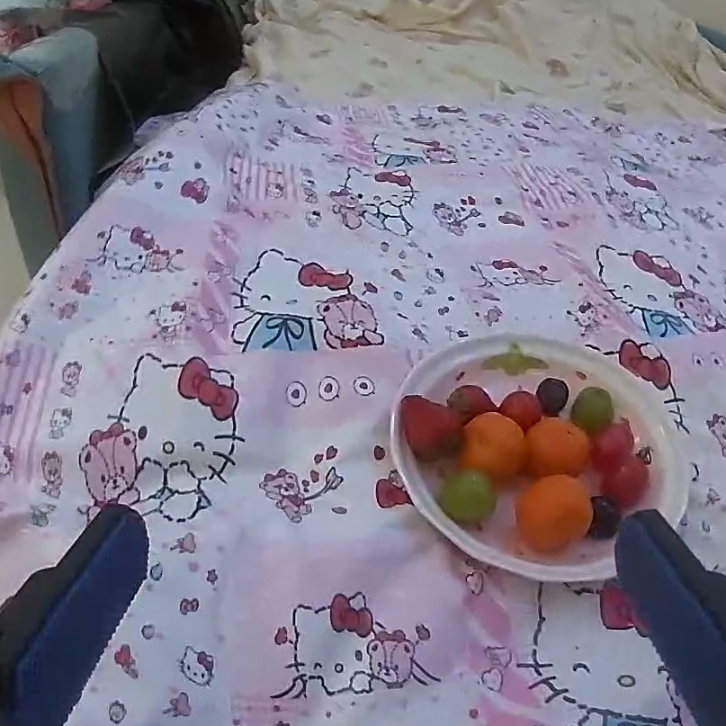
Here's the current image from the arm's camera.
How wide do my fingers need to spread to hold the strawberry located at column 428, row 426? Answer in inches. 1.4 inches
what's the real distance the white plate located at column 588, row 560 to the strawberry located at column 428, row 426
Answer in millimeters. 123 millimeters
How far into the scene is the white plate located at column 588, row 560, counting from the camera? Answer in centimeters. 28.4 centimeters
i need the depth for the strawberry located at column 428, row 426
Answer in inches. 12.7 inches
